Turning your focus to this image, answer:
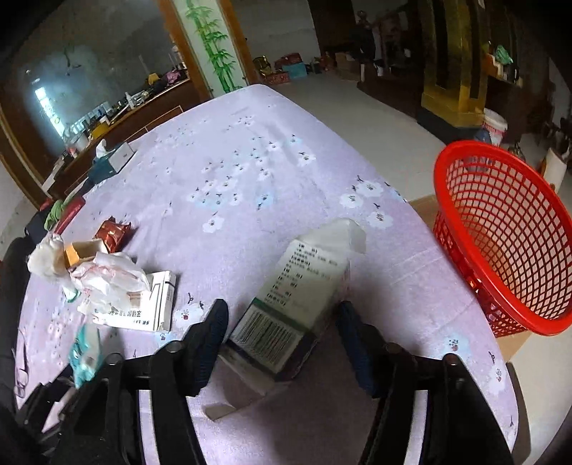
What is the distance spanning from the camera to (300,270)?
0.359 ft

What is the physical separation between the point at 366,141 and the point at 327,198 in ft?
5.548

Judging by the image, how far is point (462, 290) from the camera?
10.6cm

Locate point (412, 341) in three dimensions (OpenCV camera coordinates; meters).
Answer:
(0.073, 0.053, 0.099)

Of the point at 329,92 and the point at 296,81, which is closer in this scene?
the point at 329,92

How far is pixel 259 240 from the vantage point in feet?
0.575

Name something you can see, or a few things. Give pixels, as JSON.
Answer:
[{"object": "red mesh basket", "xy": [438, 185]}]

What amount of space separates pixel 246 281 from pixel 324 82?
12.042 ft

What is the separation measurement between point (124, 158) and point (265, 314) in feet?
1.921

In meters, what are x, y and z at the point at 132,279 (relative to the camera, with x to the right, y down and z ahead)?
(-0.117, 0.025, 0.143)

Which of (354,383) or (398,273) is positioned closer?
(354,383)

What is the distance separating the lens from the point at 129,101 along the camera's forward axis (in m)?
0.701

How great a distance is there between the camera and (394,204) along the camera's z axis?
0.516ft

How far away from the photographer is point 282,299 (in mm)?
104

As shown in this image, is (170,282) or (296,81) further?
(296,81)

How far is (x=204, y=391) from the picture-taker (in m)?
0.116

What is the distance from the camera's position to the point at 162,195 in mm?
267

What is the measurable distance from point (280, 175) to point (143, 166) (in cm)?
34.2
